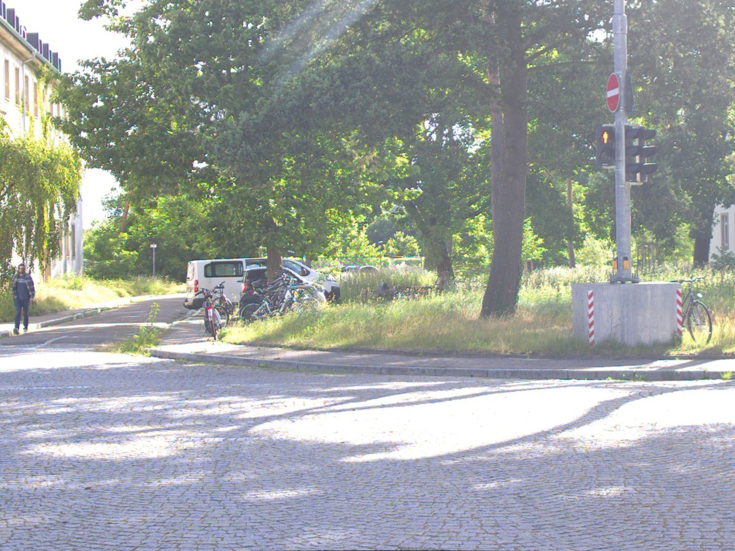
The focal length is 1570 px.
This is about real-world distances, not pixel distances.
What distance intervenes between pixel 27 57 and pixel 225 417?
6069cm

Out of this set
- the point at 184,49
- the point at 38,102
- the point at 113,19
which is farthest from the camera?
the point at 38,102

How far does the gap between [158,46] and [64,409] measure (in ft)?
85.0

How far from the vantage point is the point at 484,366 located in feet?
74.1

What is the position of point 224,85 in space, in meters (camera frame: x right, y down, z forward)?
(-3.66, -4.84, 40.34)

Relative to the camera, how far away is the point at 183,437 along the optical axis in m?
13.8

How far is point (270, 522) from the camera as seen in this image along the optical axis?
366 inches

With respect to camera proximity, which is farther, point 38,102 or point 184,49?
point 38,102

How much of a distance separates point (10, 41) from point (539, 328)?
44873 mm

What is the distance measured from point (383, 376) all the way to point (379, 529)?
41.1 ft

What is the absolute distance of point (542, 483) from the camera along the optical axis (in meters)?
10.7

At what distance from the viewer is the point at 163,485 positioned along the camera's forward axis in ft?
35.6

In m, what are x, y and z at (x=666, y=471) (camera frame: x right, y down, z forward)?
(2.15, 1.40, 11.27)

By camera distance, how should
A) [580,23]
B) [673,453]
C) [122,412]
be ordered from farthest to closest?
[580,23], [122,412], [673,453]

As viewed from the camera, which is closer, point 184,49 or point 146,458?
point 146,458

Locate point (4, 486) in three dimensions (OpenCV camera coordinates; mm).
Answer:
(-2509, 1446, 10913)

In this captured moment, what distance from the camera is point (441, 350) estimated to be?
81.5 ft

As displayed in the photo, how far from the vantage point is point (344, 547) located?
8448 millimetres

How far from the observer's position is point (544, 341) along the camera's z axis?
24601 millimetres

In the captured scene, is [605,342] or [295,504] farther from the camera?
[605,342]

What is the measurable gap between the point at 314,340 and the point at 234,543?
752 inches

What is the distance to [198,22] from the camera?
136ft

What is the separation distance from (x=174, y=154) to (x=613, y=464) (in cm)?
3193
